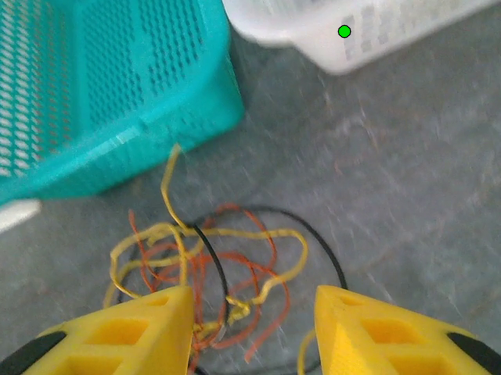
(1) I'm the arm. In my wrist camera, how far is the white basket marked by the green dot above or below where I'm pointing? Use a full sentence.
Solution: In the gripper's frame, the white basket marked by the green dot sits relative to its pointing line, up or down, at 7.5 centimetres up.
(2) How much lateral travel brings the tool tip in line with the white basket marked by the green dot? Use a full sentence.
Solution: Relative to the jaws, the side-to-side position of the white basket marked by the green dot is 4.8 centimetres to the right.
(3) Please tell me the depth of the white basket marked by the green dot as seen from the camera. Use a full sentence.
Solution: The camera is separated from the white basket marked by the green dot by 16.3 centimetres.
